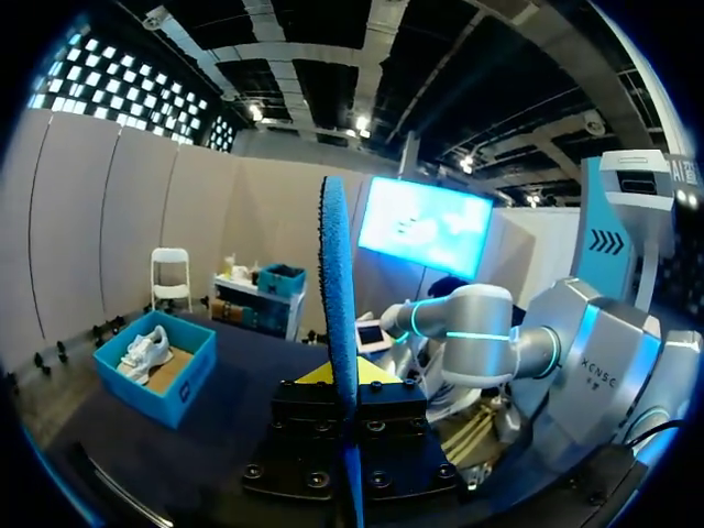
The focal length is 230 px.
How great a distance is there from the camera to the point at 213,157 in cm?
205.8

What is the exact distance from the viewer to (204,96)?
408.9 centimetres

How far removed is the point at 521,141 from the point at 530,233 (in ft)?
11.67

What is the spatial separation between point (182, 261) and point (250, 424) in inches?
85.15

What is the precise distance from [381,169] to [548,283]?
223.39 inches

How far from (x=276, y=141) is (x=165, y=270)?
5942mm

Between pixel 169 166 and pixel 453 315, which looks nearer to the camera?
pixel 453 315

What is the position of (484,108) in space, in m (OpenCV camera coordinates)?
(2.838, -3.405, 3.424)

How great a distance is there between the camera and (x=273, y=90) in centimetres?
451.9

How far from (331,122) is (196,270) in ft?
18.03

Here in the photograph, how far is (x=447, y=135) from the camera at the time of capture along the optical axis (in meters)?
4.94

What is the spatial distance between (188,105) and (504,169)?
8992 mm

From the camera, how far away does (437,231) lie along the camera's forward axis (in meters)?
1.73

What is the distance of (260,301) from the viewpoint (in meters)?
1.86

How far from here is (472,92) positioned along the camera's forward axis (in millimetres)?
3114

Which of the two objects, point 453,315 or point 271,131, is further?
point 271,131

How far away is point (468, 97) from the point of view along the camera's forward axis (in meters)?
3.31

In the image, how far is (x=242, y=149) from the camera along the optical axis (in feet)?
20.79

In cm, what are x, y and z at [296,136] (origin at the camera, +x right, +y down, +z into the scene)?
(-169.0, -415.7, 633.3)

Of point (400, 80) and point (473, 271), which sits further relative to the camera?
point (400, 80)

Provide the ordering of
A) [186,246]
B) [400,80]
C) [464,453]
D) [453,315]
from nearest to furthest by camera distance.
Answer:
[453,315], [464,453], [186,246], [400,80]

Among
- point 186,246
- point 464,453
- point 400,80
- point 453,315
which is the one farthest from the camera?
point 400,80

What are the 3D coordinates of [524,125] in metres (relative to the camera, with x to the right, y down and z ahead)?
(3.852, -3.179, 3.314)
